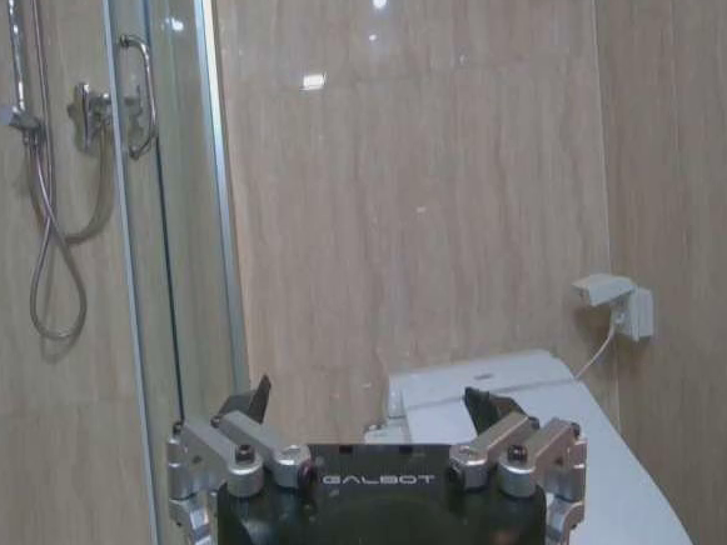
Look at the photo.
Depth reading at the lid at x=625, y=490? (in inches)

25.5 inches.

Assess if pixel x=443, y=428 is at a larger distance from the camera than pixel x=253, y=319.

Nope.

need distance pixel x=661, y=106 to the lid at x=625, y=490
(in inches)

27.1 inches.

Please estimate how far pixel x=653, y=389 lies from pixel x=63, y=398. (in inches)

61.5 inches.

Depth reading at pixel x=661, y=106? (in inches)

37.5 inches.

what depth is pixel x=437, y=218 at
(in inches)

44.6 inches.

